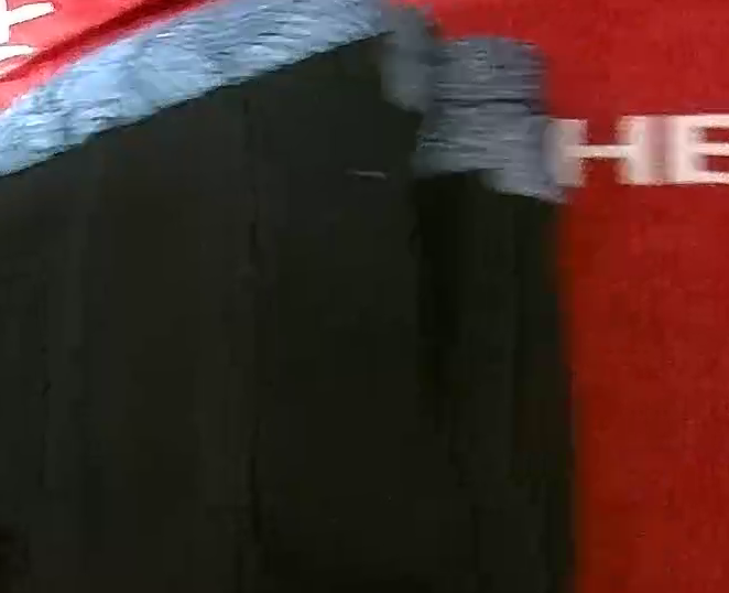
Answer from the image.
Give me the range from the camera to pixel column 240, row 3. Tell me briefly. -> Pixel column 240, row 3 sits 6.4 inches from the camera.
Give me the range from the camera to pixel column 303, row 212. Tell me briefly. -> Pixel column 303, row 212 sits 5.8 inches from the camera.
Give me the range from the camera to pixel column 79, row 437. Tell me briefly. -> Pixel column 79, row 437 sits 6.3 inches from the camera.
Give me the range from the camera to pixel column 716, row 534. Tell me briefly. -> Pixel column 716, row 534 sits 5.5 inches from the camera.
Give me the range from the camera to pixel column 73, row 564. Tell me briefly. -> Pixel column 73, row 564 sits 6.0 inches from the camera.
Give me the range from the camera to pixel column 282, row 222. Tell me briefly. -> Pixel column 282, row 222 sits 5.8 inches from the camera.
